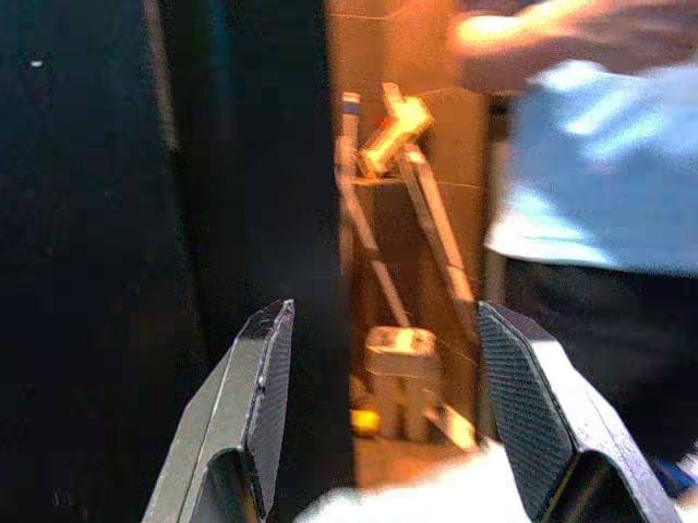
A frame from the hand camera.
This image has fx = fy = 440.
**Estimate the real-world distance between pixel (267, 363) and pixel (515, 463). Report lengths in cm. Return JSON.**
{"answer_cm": 5.5}

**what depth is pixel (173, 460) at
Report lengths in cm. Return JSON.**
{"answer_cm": 6.7}

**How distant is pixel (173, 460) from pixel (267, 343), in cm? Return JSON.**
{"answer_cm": 2.7}

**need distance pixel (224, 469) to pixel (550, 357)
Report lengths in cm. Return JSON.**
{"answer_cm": 6.1}

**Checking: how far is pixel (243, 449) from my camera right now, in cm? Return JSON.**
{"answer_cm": 7.0}

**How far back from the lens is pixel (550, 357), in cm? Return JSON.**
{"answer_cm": 8.3}

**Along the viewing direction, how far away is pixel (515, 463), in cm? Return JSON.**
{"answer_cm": 9.1}

